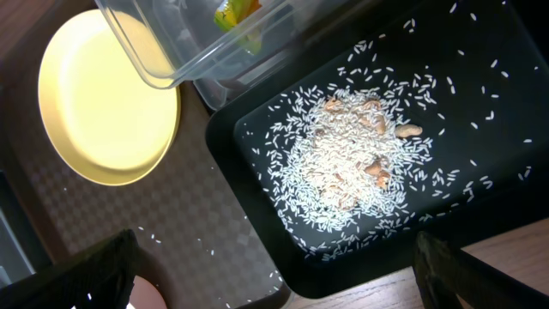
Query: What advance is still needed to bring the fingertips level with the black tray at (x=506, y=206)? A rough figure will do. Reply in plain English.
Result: Ignoring sideways offset, the black tray at (x=506, y=206) is ahead of the fingertips along the approach axis by 11 centimeters.
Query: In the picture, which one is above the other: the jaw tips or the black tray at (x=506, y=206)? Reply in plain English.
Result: In the picture, the black tray at (x=506, y=206) is above the jaw tips.
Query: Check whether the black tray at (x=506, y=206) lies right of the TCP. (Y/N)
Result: Y
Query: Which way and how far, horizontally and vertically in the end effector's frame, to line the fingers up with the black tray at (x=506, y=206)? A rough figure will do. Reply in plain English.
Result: To line the gripper up with the black tray at (x=506, y=206) in its own frame, it should move 18 centimeters to the right and 6 centimeters down.
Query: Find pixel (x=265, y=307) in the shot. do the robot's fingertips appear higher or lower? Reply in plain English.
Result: In the shot, the robot's fingertips appear higher than pixel (x=265, y=307).
